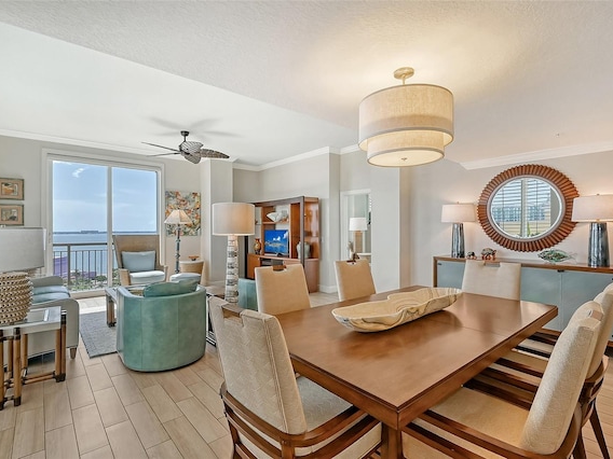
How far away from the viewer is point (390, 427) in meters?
1.06

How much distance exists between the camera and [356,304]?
7.08 feet

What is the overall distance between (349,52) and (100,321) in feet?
14.3

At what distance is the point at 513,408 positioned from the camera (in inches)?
54.5

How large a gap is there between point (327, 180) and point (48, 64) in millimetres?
4175

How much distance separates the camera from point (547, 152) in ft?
12.1

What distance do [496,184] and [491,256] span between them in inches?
36.5

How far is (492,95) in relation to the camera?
7.41 feet

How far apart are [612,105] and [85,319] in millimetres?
5959

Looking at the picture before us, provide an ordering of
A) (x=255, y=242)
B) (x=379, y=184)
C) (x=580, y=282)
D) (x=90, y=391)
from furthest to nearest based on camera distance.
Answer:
(x=255, y=242), (x=379, y=184), (x=580, y=282), (x=90, y=391)

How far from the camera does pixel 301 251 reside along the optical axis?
19.3ft

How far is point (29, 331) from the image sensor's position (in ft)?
7.52

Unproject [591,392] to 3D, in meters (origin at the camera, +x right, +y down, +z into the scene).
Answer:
(1.22, 0.70, 1.37)

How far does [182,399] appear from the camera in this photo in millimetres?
2293

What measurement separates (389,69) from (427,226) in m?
3.23

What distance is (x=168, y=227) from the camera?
6.40 m

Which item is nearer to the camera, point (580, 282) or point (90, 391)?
point (90, 391)

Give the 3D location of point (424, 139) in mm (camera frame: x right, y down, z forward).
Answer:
(703, -537, 1902)

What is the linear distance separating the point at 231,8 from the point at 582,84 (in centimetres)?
222

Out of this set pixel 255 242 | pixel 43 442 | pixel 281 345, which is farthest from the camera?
pixel 255 242

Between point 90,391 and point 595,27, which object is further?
point 90,391

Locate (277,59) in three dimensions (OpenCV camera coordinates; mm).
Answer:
(-161, -952, 1773)
